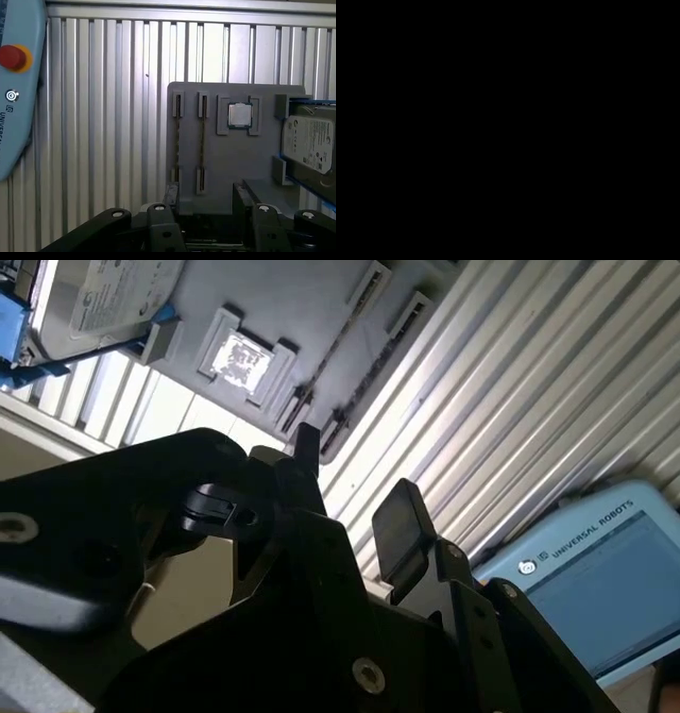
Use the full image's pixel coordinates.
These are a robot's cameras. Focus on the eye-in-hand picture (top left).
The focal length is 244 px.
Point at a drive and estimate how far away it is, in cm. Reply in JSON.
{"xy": [320, 148], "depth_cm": 26.5}
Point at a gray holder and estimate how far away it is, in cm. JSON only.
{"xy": [238, 154], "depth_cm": 36.4}
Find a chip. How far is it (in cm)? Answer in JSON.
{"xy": [239, 114], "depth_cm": 35.0}
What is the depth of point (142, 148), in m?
0.365
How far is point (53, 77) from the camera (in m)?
0.353
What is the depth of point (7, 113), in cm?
32.3
